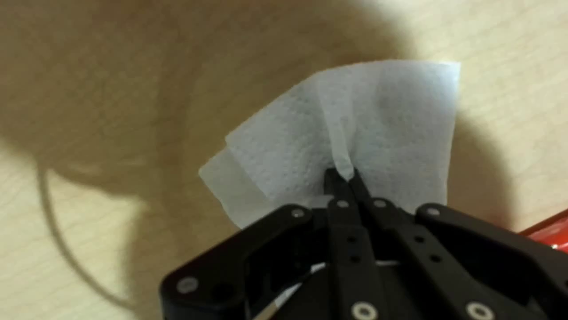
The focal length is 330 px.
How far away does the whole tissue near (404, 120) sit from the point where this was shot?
162 mm
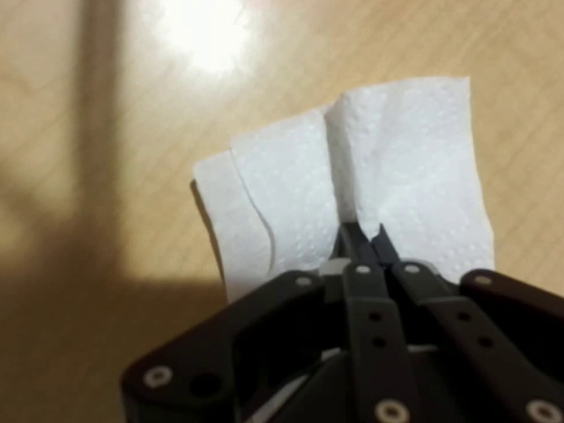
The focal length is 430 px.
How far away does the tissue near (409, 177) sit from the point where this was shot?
165 mm
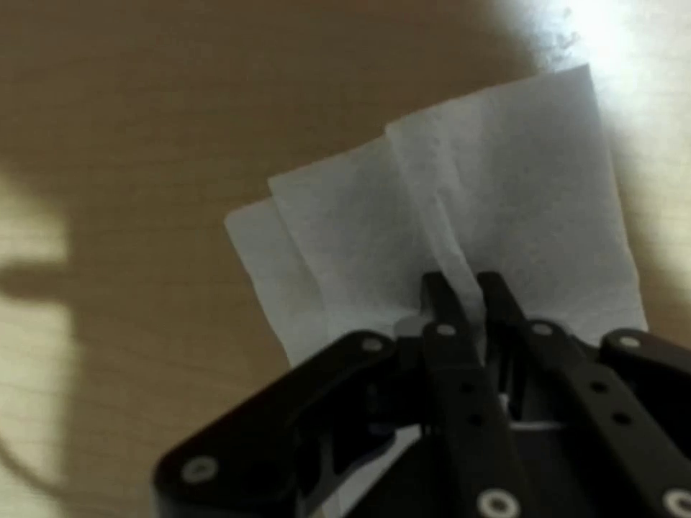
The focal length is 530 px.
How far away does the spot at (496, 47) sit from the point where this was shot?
163 mm
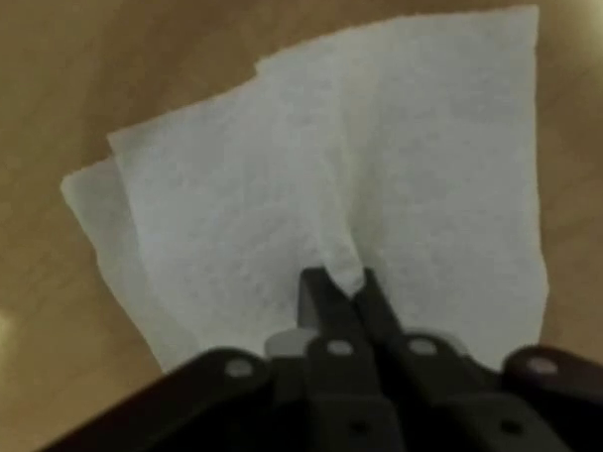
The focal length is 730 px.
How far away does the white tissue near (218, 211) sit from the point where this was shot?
177 mm
